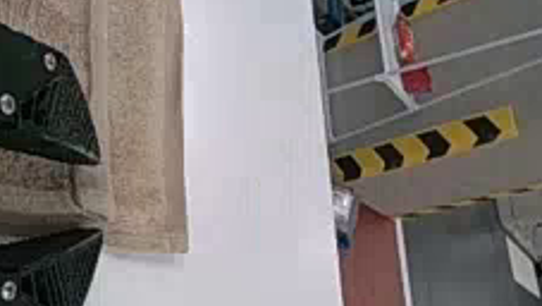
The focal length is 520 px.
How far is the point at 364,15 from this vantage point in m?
2.448

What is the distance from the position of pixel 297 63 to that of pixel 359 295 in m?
2.091

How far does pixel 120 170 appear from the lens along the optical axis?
22.5 centimetres

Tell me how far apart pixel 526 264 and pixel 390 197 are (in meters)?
5.189

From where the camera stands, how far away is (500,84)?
77.97 inches

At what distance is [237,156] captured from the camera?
308mm

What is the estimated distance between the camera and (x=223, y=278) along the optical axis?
26.6cm

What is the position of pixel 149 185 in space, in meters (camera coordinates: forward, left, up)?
(0.237, 0.055, -0.015)

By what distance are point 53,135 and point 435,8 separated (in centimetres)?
232.0

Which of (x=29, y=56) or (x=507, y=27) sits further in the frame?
(x=507, y=27)

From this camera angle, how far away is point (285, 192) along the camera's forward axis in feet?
1.120

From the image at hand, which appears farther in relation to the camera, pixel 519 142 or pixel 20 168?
pixel 519 142

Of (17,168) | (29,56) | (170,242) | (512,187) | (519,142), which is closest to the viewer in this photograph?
(29,56)

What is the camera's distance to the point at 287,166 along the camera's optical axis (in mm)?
353

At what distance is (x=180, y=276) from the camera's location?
24.1 cm

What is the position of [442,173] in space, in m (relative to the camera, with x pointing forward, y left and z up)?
(2.271, -0.756, -0.092)

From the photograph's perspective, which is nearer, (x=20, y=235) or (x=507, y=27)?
(x=20, y=235)

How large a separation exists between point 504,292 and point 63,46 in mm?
5657

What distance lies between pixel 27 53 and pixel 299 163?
0.752 feet

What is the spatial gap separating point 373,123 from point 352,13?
0.644 m

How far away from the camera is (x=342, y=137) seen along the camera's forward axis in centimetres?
226.4

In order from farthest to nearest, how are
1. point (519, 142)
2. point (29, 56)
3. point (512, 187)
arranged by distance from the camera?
point (512, 187), point (519, 142), point (29, 56)

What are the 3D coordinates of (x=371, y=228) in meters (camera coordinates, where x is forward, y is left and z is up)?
(2.657, -0.518, -0.392)
